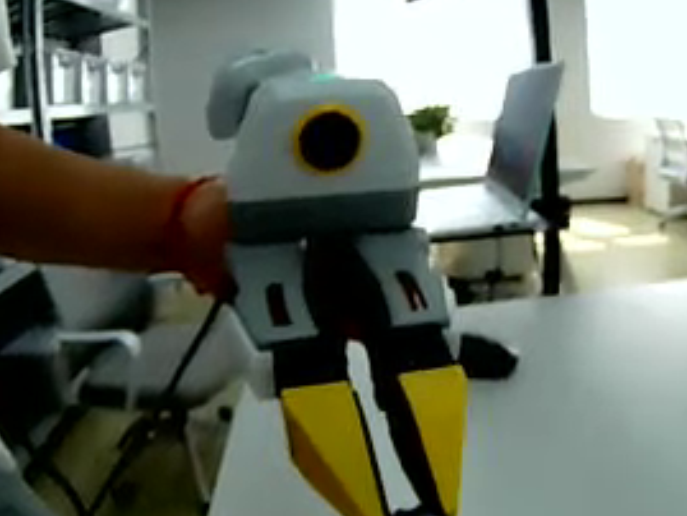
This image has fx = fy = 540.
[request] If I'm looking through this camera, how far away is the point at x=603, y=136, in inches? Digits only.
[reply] 175.2
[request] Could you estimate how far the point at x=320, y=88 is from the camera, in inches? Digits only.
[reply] 7.9
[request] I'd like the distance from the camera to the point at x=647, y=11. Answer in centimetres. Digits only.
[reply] 411.9
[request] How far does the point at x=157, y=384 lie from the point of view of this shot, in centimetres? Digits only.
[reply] 137.8
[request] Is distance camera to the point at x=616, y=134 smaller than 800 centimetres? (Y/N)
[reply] Y
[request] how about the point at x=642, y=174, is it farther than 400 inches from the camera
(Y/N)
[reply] N
